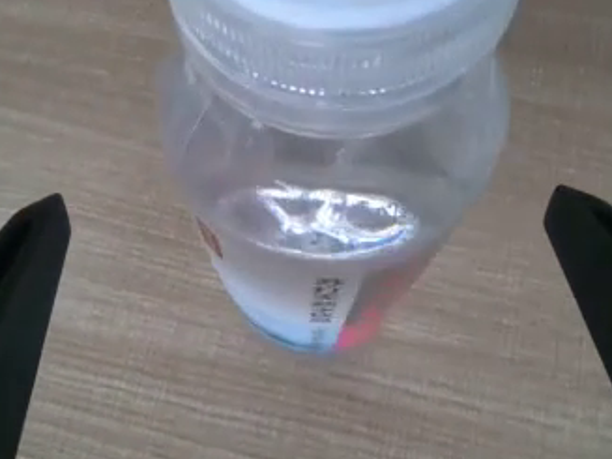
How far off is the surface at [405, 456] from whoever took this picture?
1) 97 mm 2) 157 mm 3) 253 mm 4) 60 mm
3)
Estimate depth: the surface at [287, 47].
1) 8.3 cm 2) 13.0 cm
1)
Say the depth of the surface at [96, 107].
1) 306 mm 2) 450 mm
1)
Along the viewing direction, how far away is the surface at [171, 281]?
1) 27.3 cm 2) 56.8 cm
1)
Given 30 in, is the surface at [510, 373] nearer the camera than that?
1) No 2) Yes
2)
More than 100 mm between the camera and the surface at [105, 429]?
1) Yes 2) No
1)
